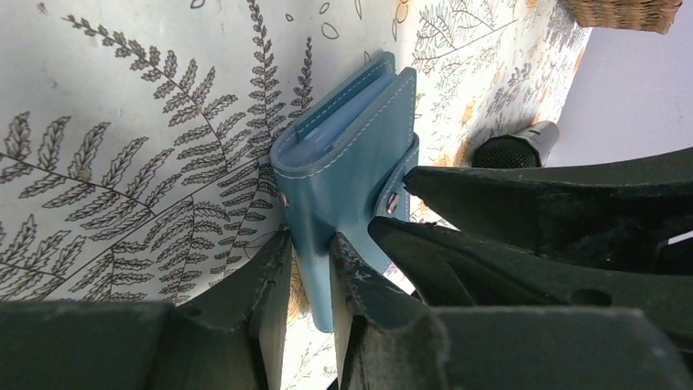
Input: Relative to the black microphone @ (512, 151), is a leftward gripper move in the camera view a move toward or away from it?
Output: away from
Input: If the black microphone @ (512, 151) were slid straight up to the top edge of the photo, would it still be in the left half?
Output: no
